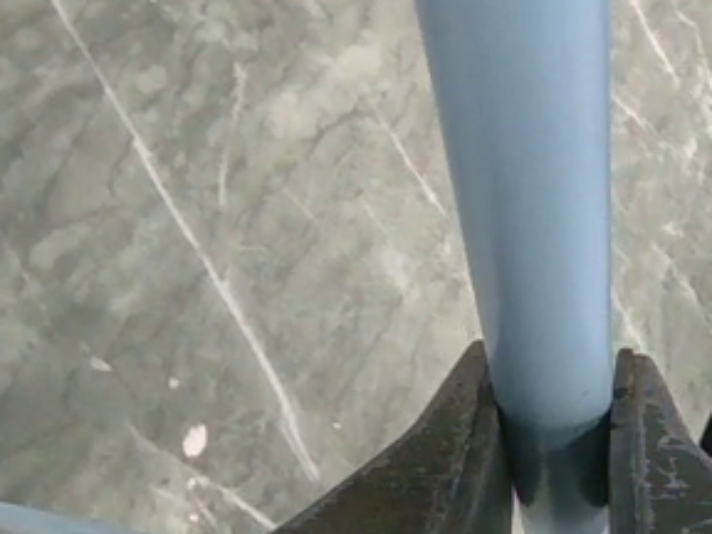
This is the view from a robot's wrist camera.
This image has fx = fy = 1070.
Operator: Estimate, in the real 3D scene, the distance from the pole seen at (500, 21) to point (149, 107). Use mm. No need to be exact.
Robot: about 254 mm
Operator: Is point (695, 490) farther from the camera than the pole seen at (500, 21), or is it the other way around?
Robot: point (695, 490)
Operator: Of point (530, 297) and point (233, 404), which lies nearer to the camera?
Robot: point (530, 297)
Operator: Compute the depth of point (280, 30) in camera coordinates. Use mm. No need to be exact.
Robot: about 332 mm
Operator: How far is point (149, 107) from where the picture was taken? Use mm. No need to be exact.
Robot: about 305 mm
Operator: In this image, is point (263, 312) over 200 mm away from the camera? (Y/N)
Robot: Y
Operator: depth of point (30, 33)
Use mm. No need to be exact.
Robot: about 297 mm
